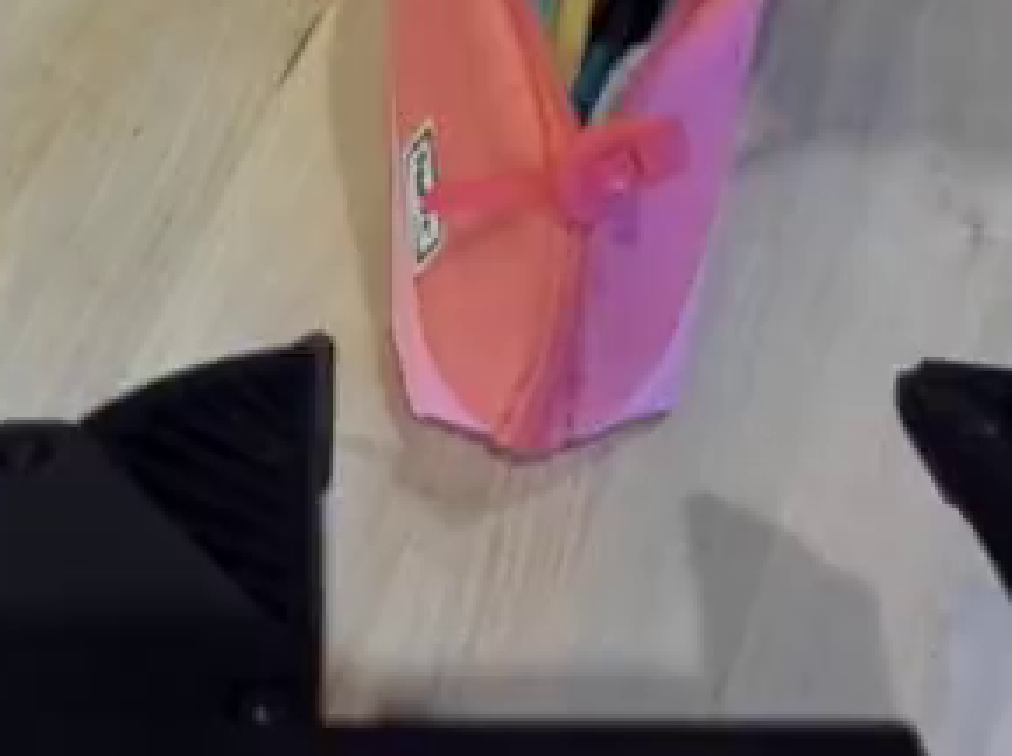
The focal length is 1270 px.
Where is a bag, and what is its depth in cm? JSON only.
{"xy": [558, 180], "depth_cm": 28.2}
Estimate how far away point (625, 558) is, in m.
0.344
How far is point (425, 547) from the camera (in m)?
0.346
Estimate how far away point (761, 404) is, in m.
0.359
